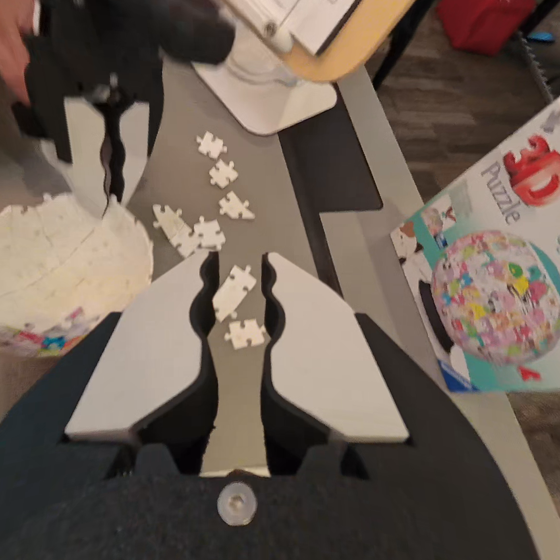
For pixel (x=475, y=138) versus pixel (x=76, y=332), closer to the camera is pixel (x=76, y=332).
Pixel (x=87, y=322) appears at a camera distance of 7.4 inches.
Depth comparison of pixel (x=467, y=159) and pixel (x=192, y=203): the farther is pixel (x=467, y=159).
Pixel (x=23, y=13) appears at a camera distance of 7.1 inches.
